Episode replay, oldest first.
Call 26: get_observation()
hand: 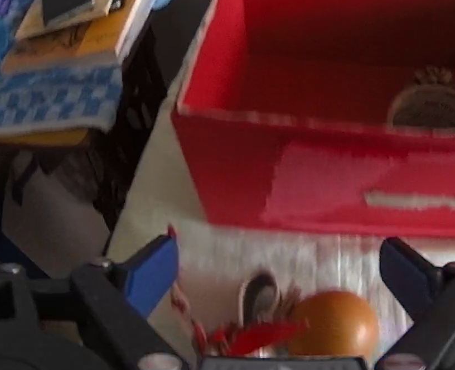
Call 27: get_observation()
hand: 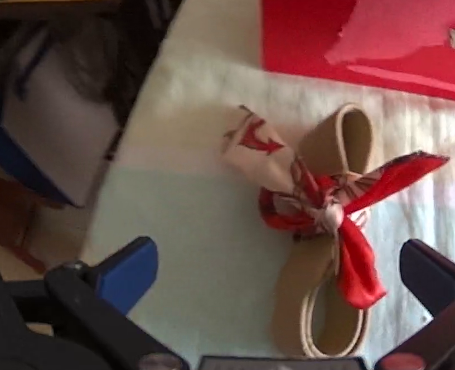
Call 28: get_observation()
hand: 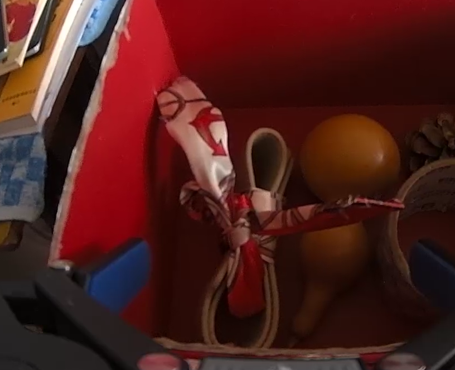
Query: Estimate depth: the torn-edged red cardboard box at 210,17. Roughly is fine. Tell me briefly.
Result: Around 233 millimeters.
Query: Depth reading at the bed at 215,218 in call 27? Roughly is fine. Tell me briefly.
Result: Somewhere near 237 millimeters.
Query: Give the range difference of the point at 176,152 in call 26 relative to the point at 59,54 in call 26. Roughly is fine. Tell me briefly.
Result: Around -100 millimeters, I think.
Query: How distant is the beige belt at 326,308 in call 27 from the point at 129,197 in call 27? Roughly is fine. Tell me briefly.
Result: 130 millimeters
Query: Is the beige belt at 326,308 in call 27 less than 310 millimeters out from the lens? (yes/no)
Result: Yes
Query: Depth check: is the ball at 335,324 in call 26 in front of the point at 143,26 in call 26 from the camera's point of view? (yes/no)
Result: Yes
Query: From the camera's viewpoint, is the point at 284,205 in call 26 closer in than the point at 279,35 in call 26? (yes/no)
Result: Yes
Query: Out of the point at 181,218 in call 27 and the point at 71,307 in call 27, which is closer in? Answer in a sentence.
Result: The point at 71,307 in call 27 is closer to the camera.
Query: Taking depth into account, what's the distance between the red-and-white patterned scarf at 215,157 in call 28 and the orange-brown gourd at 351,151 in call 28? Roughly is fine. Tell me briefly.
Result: roughly 73 millimeters
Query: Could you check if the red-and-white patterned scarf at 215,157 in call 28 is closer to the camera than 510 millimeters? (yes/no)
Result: Yes
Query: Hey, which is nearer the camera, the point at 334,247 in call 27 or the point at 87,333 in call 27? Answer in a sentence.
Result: I'd say the point at 87,333 in call 27.
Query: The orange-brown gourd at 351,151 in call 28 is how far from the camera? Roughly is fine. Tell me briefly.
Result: 217 millimeters from the camera.
